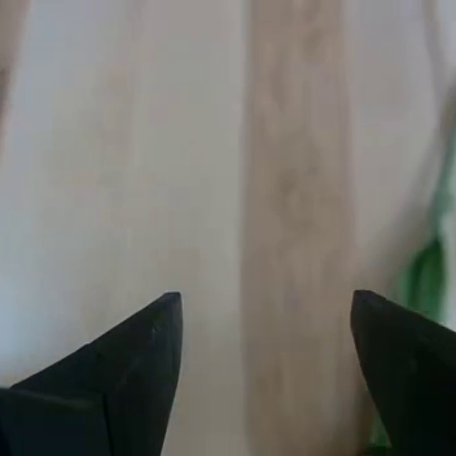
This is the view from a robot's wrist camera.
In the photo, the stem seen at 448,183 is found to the right of the gripper.
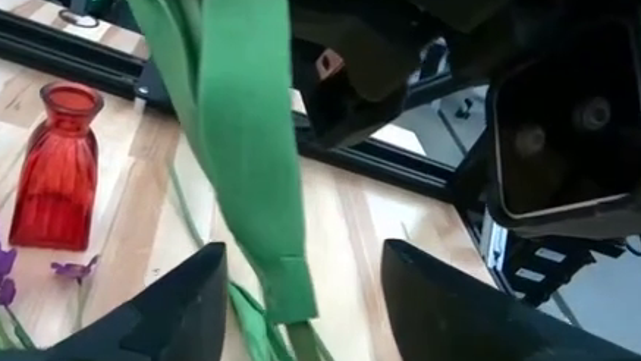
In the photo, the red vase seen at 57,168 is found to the left of the gripper.
